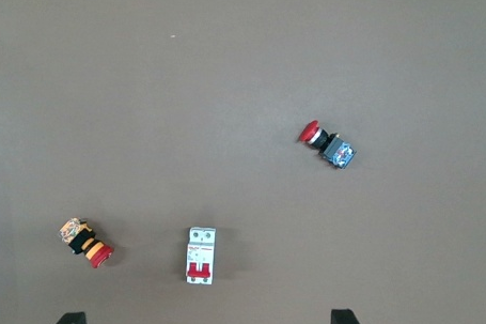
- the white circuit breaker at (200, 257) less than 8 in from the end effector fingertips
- no
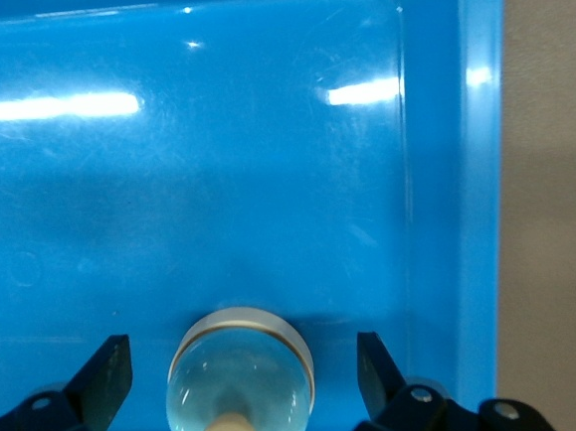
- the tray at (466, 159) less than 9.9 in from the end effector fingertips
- yes
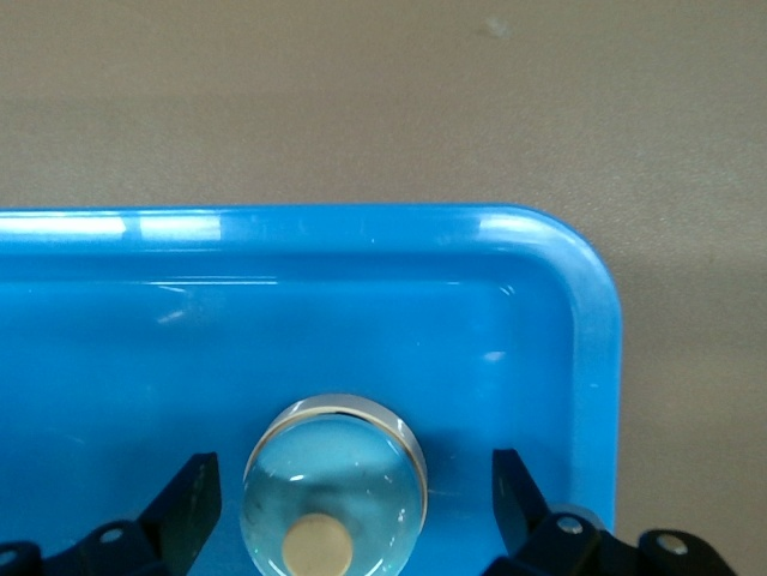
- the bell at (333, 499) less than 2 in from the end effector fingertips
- yes
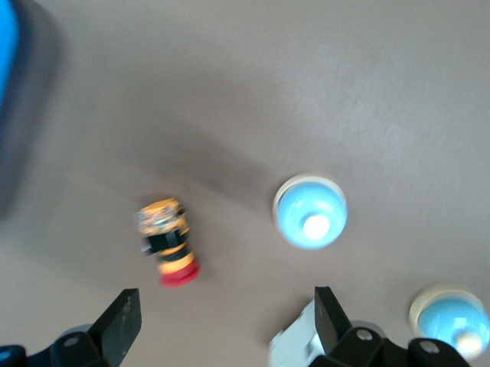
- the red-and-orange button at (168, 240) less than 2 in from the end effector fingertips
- no
